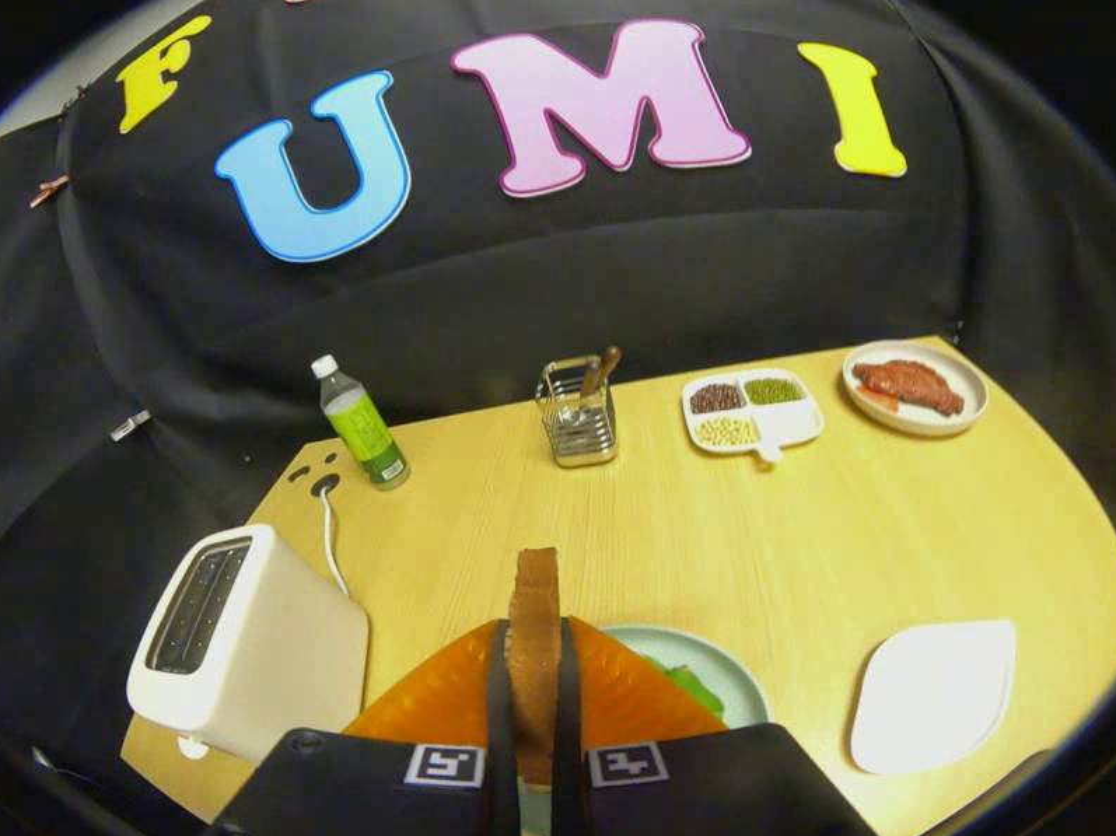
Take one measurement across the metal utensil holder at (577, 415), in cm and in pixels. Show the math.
Actual size ≈ 8.1 cm
Edge pixels: (542, 421), (613, 403)
Size in the image = sqrt((613 - 542)^2 + (421 - 403)^2) = 73 px
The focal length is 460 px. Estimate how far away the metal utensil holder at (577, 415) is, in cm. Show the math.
Depth = focal length * actual size / size in the image = 460 * 8.1 / 73 = 51.0 cm
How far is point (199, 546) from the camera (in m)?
0.30
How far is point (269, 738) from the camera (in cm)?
18.4
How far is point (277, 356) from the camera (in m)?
0.69
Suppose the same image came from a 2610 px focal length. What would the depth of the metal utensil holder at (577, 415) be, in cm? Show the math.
Depth = focal length * actual size / size in the image = 2610 * 8.1 / 73 = 289.6 cm
